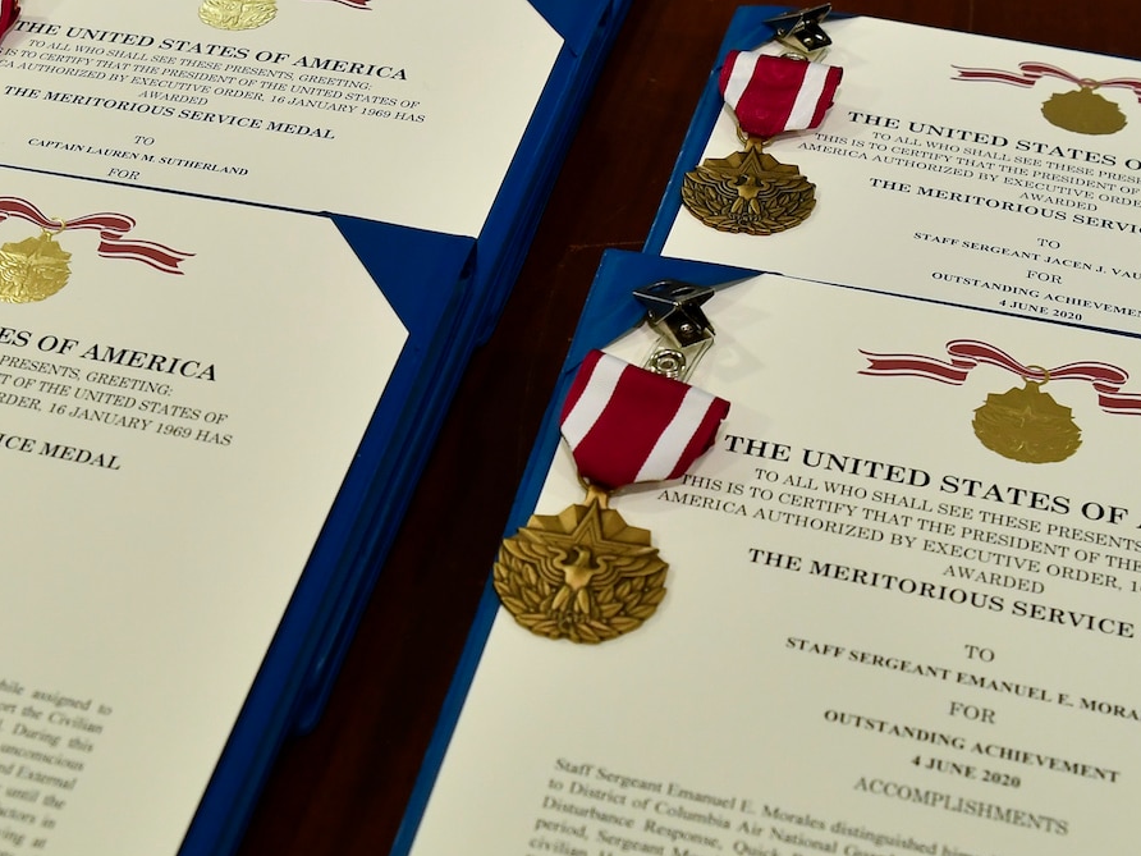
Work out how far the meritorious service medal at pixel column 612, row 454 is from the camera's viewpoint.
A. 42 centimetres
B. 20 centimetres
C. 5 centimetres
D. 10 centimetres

A

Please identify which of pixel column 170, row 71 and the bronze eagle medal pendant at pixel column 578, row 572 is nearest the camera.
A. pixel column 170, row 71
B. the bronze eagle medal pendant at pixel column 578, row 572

B

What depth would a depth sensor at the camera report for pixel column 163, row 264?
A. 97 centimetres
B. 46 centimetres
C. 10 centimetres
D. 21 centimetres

B

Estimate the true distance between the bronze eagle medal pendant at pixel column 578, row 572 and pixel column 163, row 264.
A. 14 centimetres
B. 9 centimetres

A

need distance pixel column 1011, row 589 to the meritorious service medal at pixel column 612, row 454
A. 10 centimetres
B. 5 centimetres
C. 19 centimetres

A

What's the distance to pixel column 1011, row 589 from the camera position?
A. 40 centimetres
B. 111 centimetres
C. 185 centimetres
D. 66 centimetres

A

